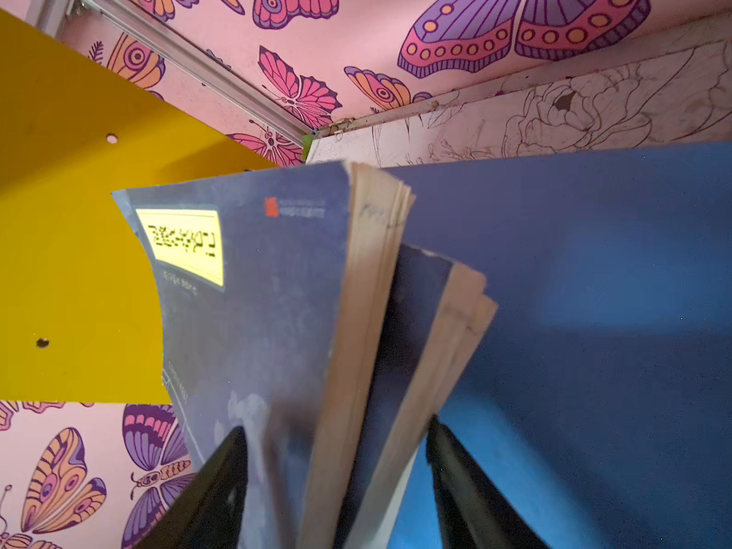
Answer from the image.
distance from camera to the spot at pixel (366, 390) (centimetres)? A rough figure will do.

9

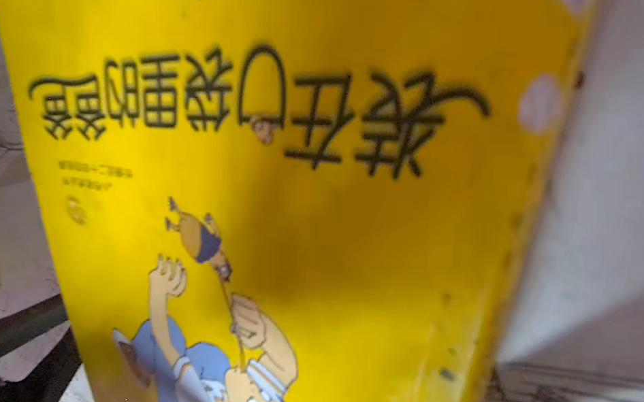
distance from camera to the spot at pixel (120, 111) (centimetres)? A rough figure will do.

11

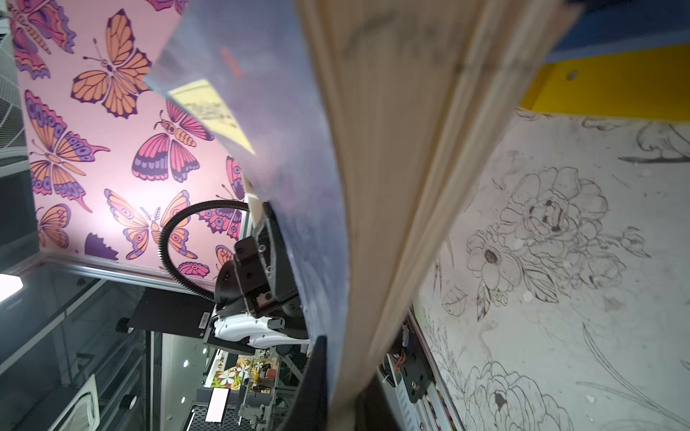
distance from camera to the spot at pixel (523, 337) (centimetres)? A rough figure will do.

27

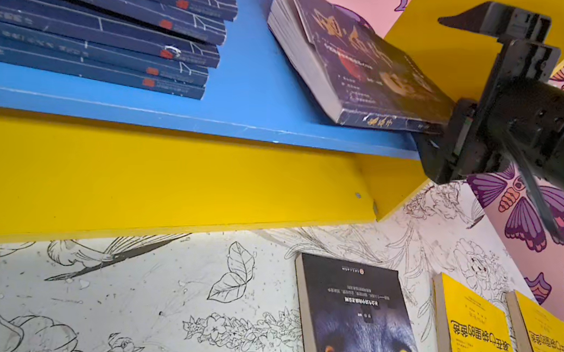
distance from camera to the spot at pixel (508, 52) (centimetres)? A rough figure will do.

24

